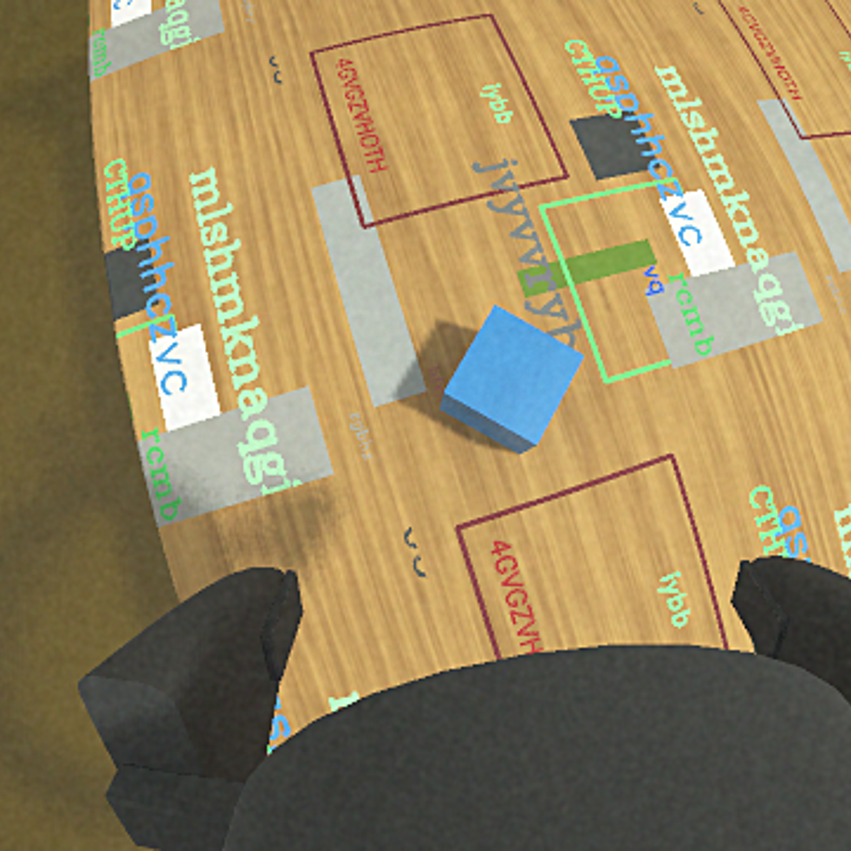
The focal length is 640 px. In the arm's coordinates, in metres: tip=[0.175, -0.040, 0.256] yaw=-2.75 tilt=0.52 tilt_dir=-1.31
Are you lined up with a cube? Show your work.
Cube: at (511, 381)
Spot straight below the gripper: (456, 541)
Offset right in the image ≈ 0.020 m
Offset up in the image ≈ 0.062 m
Image right, in the arm's axes = (cos(yaw), sin(yaw)) = (cos(-2.75), sin(-2.75)) = (-0.924, -0.382)
Image up, in the arm's axes = (-sin(yaw), cos(yaw)) = (0.382, -0.924)
Move = offset right × image right + offset up × image up = 0.020 × (-0.924, -0.382) + 0.062 × (0.382, -0.924) = (0.005, -0.065) m
Target = tip + move = (0.175, -0.040) + (0.005, -0.065) = (0.180, -0.105) m
Length of the move = √(0.005² + (-0.065)²) = 0.065 m
Lined up (within 0.02 m)? 0.065 ≥ 0.02, so no
